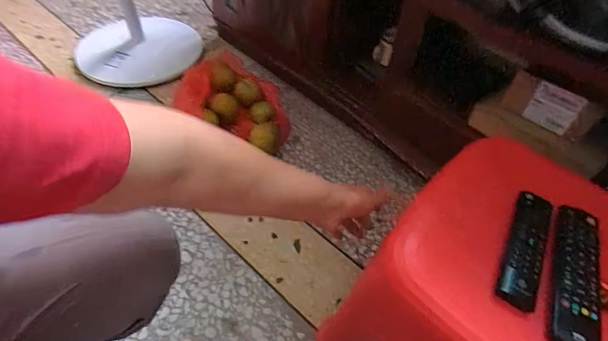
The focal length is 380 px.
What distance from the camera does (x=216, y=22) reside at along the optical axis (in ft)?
4.135

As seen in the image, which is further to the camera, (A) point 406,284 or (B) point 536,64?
(B) point 536,64

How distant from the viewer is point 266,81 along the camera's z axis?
103.4 centimetres

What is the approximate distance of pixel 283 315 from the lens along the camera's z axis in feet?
2.251

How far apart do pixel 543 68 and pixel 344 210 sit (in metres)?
0.441

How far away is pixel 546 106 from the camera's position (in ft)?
2.176

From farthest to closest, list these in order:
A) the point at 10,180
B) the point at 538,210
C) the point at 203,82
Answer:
1. the point at 203,82
2. the point at 538,210
3. the point at 10,180

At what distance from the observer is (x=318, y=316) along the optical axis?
2.270 feet

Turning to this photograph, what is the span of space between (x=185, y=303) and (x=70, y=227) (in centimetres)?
36.4

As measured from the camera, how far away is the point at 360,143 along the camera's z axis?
0.946 m

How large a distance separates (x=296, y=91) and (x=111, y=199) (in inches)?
30.84

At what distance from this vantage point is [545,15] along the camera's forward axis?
58.1cm

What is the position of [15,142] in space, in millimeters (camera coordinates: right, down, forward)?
(-145, -14, 189)

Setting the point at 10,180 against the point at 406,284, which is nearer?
the point at 10,180

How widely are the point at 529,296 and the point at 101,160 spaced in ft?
1.448

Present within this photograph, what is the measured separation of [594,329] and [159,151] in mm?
466

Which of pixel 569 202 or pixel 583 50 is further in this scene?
pixel 583 50

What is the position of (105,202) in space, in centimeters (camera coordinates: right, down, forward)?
(-15.4, 2.5, 29.1)

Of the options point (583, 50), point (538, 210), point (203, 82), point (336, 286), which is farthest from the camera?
point (203, 82)

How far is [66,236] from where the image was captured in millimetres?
374

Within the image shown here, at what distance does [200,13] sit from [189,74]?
35.6cm

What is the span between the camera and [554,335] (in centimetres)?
38.8

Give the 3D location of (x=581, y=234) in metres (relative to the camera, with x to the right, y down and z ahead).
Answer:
(0.347, 0.081, 0.470)
